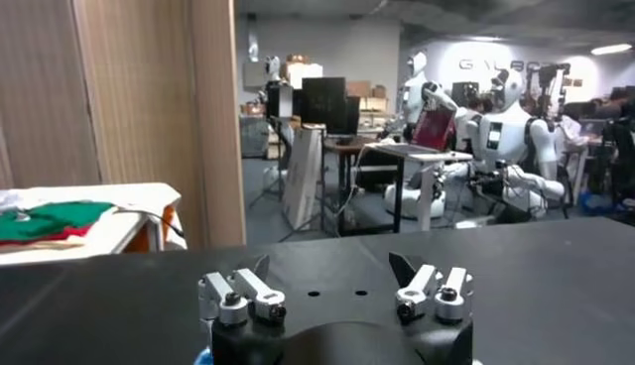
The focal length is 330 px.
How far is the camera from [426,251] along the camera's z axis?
2.029 feet

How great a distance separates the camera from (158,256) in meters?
0.47

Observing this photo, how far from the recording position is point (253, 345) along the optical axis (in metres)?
0.14

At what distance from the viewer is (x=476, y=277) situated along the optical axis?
55.4cm
